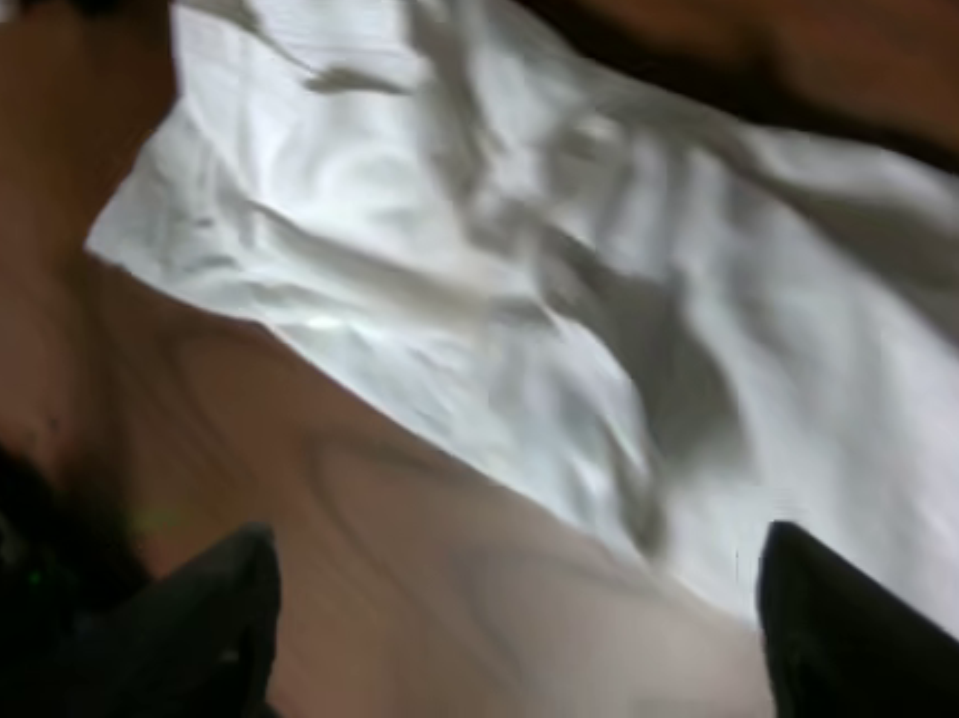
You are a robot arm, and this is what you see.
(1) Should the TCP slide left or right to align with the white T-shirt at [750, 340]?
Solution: right
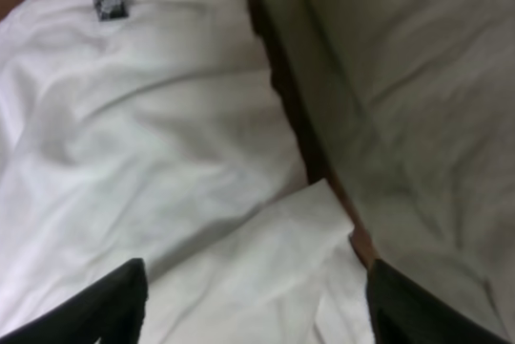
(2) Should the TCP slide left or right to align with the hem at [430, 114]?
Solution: right
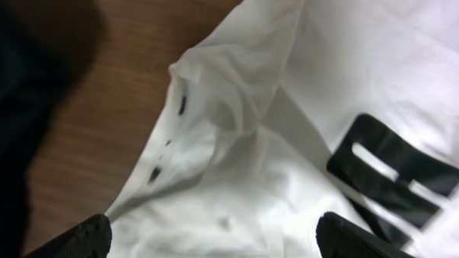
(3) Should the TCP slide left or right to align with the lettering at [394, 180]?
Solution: right
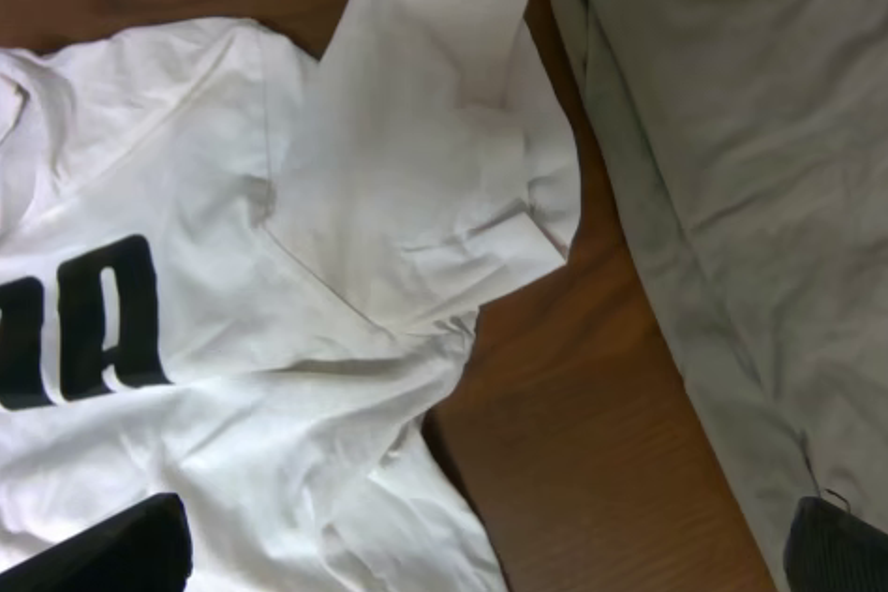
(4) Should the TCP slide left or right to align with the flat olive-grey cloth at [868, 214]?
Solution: right
